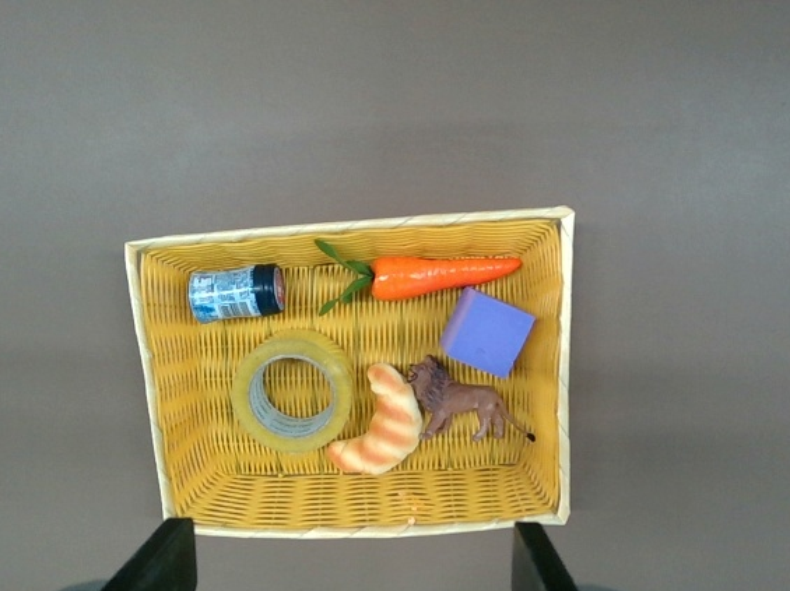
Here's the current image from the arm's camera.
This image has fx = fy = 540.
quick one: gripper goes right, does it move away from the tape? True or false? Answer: True.
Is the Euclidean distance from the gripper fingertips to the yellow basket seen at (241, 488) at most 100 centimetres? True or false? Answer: True.
